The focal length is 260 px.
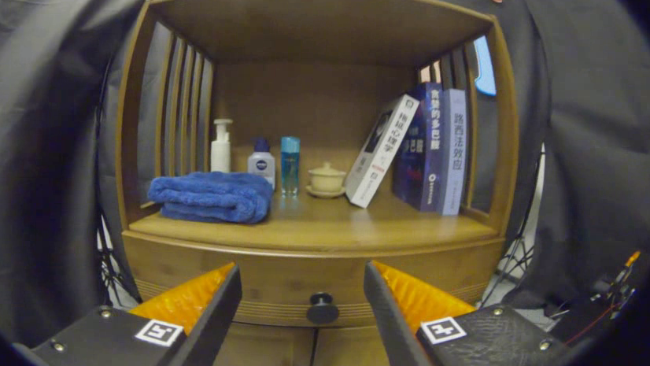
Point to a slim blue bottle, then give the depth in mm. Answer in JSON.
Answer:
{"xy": [289, 165], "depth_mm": 528}

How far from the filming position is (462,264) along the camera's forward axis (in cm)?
30.6

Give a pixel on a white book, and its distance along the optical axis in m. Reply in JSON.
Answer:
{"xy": [379, 150], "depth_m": 0.463}

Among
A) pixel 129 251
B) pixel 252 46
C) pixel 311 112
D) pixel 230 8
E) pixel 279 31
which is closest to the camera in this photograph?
pixel 129 251

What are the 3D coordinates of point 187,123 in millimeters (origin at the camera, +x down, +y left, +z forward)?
(-142, 287, 473)

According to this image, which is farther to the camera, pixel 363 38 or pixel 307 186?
pixel 307 186

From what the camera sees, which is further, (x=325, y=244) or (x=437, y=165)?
(x=437, y=165)

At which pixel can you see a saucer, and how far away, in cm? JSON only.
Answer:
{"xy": [327, 194], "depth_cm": 52.3}

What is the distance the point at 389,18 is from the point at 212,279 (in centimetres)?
46.3

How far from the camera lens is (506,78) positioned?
0.954 feet

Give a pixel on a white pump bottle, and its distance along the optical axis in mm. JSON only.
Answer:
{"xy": [221, 145], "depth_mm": 514}

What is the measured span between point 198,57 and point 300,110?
11.28 inches

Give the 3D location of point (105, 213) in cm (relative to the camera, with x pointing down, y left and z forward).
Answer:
(12.2, 67.0, 57.5)

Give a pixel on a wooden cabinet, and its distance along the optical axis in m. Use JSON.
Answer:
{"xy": [508, 136], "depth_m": 0.305}

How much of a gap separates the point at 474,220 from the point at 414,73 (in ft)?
1.484

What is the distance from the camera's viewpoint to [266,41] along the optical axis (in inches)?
17.44

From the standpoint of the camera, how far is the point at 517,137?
11.71 inches

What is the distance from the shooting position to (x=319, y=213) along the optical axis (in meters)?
0.423

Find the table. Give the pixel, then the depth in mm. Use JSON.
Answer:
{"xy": [349, 229], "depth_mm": 351}

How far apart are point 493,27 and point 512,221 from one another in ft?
2.963

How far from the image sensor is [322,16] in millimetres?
341

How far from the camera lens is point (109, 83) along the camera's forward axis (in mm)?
503

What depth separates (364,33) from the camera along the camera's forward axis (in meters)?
0.404
